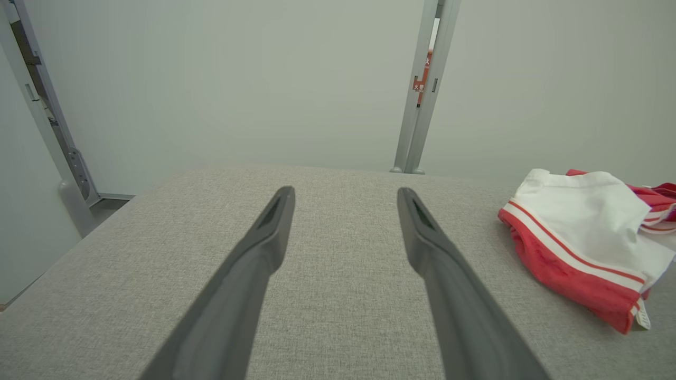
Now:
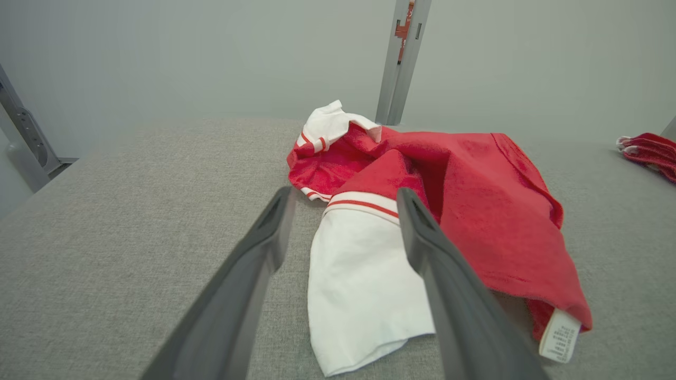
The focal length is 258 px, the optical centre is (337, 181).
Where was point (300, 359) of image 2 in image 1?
out of view
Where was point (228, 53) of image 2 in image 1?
[261, 105]
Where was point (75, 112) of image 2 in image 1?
[120, 153]
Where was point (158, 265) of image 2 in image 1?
hidden
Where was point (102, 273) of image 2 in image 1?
[155, 316]
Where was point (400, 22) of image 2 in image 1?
[418, 77]
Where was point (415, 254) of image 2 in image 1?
on the gripper
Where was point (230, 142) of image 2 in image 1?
[264, 191]
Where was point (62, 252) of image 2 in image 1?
[118, 294]
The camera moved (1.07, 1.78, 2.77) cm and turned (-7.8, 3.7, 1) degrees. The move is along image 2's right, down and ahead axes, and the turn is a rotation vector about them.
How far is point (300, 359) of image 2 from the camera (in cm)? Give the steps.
Same point in image 1: out of view, so can't triangulate
Depth: about 15.4 cm
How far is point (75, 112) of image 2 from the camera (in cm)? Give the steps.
Same point in image 1: (120, 153)
Lens distortion: too large to triangulate
Depth: about 67.6 cm
